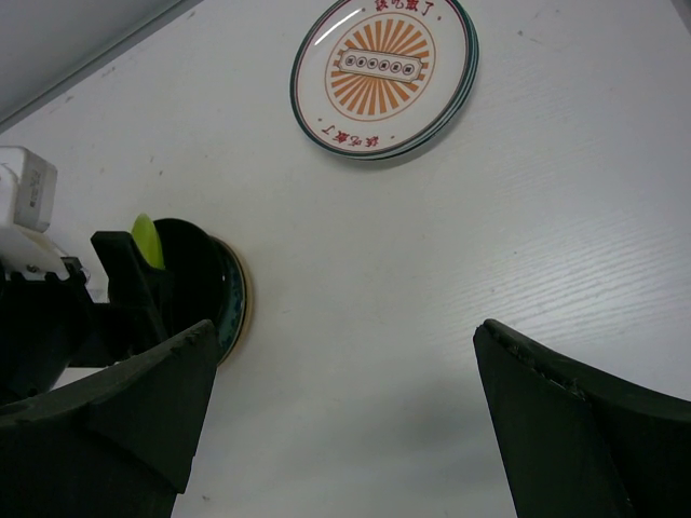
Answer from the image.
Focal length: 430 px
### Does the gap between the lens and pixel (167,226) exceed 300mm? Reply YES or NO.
YES

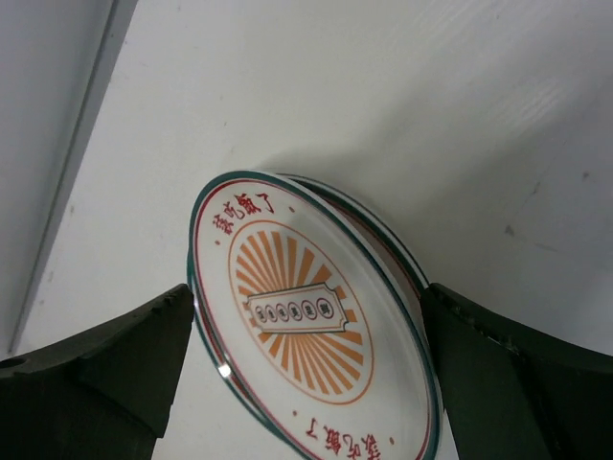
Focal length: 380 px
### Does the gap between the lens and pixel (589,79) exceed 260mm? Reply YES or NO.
NO

